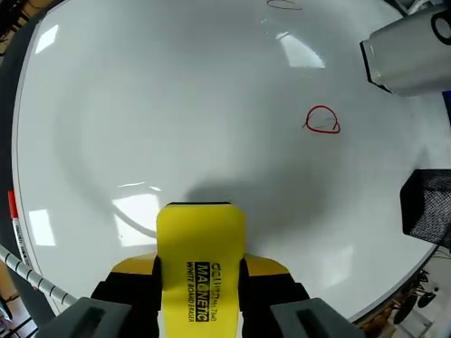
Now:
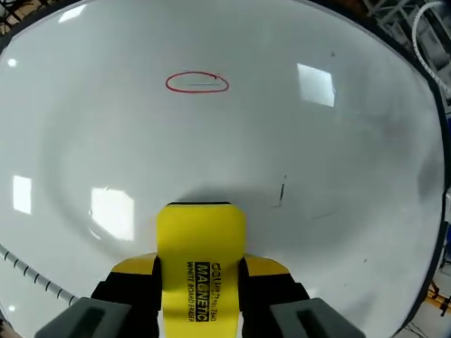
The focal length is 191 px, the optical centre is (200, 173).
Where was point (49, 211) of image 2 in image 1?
[192, 93]
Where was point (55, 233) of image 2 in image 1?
[205, 113]
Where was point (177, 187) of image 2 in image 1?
[307, 53]
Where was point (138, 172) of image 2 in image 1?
[279, 46]
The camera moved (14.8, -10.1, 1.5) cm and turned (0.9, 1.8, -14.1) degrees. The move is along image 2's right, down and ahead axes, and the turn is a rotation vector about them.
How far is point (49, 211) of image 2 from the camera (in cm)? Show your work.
In image 1: (192, 93)
Lens distortion: too large to triangulate
Estimated depth ≈ 13.6 cm
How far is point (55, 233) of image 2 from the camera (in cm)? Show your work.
In image 1: (205, 113)
Lens distortion: too large to triangulate
Estimated depth ≈ 13.6 cm
